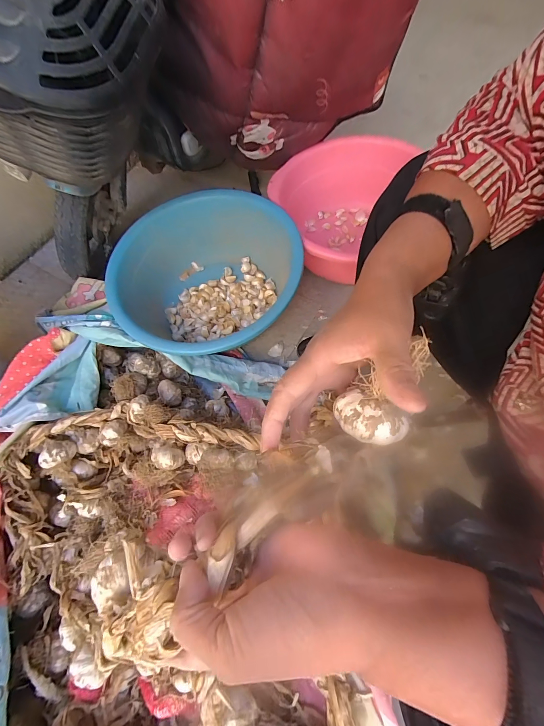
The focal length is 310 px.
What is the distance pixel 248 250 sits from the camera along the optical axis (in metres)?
0.82

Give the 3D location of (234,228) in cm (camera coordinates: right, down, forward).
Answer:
(-9.6, -34.1, 77.6)

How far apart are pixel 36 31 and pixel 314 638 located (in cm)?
58.5

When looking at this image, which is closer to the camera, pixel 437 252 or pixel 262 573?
pixel 262 573

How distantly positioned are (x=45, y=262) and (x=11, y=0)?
0.68 metres

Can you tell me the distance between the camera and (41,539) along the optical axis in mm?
493

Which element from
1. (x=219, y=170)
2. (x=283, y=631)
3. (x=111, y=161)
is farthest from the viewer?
(x=219, y=170)

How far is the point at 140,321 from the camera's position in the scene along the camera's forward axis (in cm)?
70.8

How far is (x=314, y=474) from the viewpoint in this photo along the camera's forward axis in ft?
0.73

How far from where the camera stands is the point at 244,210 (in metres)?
0.74

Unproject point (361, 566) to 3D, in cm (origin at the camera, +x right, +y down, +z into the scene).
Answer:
(4.6, 10.7, 16.1)

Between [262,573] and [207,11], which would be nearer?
[262,573]

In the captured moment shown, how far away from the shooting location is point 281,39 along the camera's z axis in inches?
19.64

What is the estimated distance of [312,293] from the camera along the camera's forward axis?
821mm

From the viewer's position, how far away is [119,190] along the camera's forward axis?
0.73 m

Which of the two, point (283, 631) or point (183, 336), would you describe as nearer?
point (283, 631)

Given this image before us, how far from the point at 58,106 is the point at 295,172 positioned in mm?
573

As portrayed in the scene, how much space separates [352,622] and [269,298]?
702 mm

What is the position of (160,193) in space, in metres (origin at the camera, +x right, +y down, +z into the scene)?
(-0.367, -0.556, 0.997)

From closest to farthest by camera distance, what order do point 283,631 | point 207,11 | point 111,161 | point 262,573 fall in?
point 283,631 < point 262,573 < point 111,161 < point 207,11

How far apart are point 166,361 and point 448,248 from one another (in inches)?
21.99

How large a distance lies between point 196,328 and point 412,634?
0.68 metres

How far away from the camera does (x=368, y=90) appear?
26.15 inches
